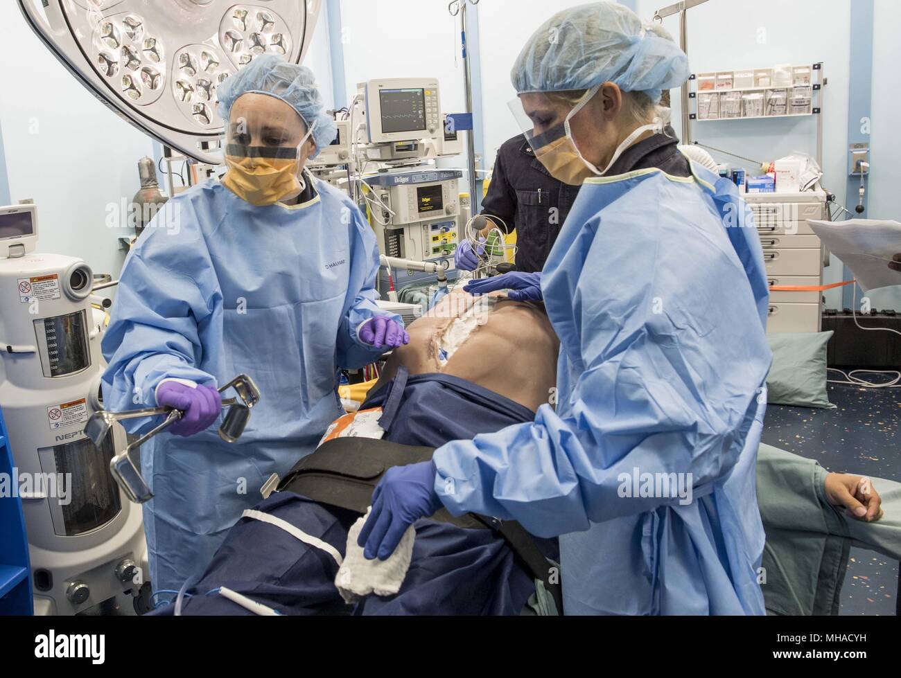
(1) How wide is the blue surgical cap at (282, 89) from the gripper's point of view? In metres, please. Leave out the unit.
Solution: 0.25
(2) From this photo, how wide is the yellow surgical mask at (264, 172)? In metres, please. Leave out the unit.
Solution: 0.17
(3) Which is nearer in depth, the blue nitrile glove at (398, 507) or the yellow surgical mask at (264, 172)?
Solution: blue nitrile glove
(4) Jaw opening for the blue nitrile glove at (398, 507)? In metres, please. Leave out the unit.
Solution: 0.09
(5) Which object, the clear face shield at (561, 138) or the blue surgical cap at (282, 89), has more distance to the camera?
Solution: blue surgical cap
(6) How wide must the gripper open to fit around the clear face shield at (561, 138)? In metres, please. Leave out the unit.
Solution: 0.19
